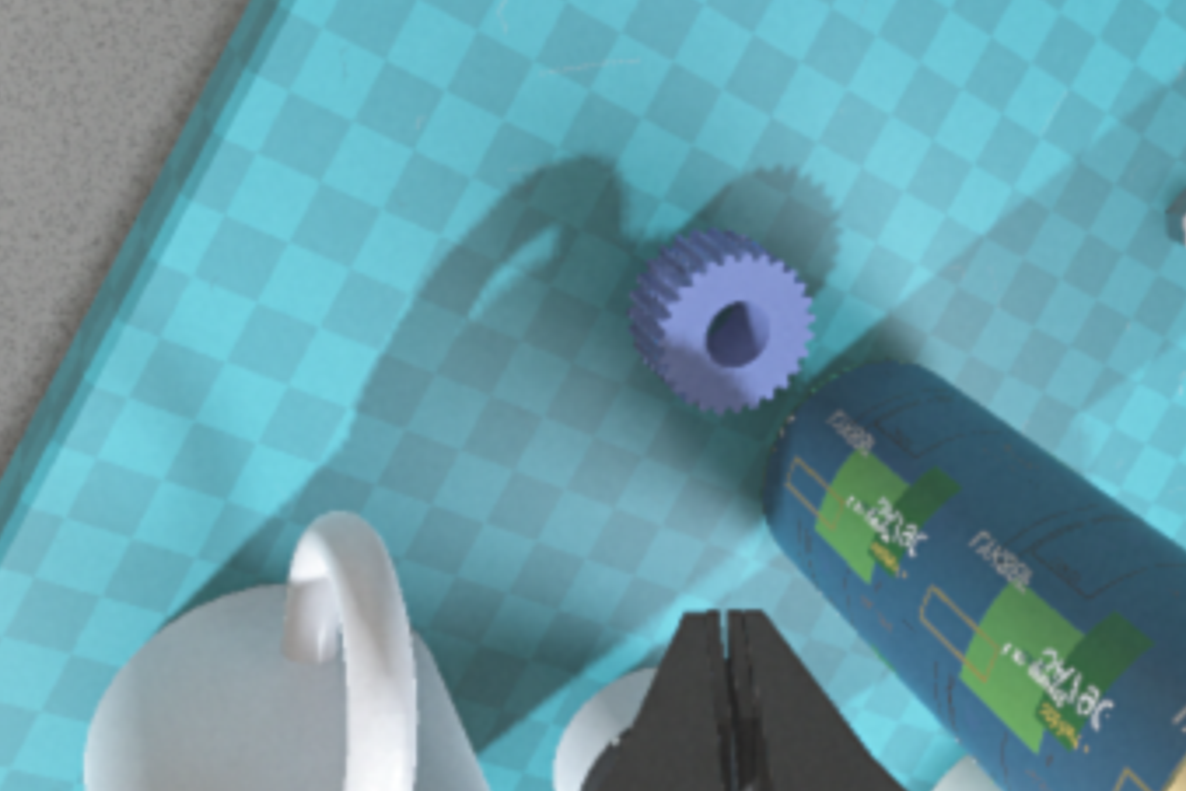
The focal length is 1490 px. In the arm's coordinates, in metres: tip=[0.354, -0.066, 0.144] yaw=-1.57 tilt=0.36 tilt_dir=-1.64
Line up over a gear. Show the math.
Gear: pixel (739, 341)
Spot straight below the gripper: (482, 328)
Error right in the picture ≈ 0.052 m
Error up in the picture ≈ -0.008 m
Picture right, in the arm's axes = (cos(yaw), sin(yaw)) = (cos(-1.57), sin(-1.57)) = (0.001, -1.000)
Picture up, in the arm's axes = (-sin(yaw), cos(yaw)) = (1.000, 0.001)
Move = error right × picture right + error up × picture up = 0.052 × (0.001, -1.000) + (-0.008) × (1.000, 0.001) = (-0.008, -0.052) m
New position = tip + move = (0.354, -0.066) + (-0.008, -0.052) = (0.346, -0.118) m
Distance to move = √((-0.008)² + (-0.052)²) = 0.053 m
Lined up already (within 0.02 m)? 0.053 ≥ 0.02, so no
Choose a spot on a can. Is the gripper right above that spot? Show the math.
Can: pixel (1096, 673)
Spot straight below the gripper: (482, 328)
Error right in the picture ≈ 0.067 m
Error up in the picture ≈ -0.028 m
Picture right, in the arm's axes = (cos(yaw), sin(yaw)) = (cos(-1.57), sin(-1.57)) = (0.001, -1.000)
Picture up, in the arm's axes = (-sin(yaw), cos(yaw)) = (1.000, 0.001)
Move = error right × picture right + error up × picture up = 0.067 × (0.001, -1.000) + (-0.028) × (1.000, 0.001) = (-0.028, -0.067) m
New position = tip + move = (0.354, -0.066) + (-0.028, -0.067) = (0.326, -0.133) m
Distance to move = √((-0.028)² + (-0.067)²) = 0.073 m
Lined up (within 0.02 m)? 0.073 ≥ 0.02, so no
